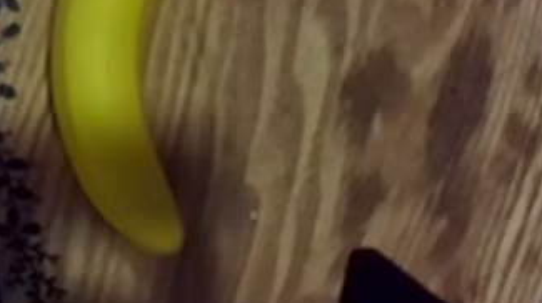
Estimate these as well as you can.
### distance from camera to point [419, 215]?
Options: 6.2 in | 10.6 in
10.6 in

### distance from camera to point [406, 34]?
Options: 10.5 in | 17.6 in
10.5 in

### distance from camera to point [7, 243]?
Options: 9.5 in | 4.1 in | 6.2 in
9.5 in

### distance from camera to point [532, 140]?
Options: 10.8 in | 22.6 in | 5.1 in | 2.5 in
10.8 in

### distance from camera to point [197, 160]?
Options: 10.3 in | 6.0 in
10.3 in

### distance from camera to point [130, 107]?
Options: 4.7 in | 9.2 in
9.2 in

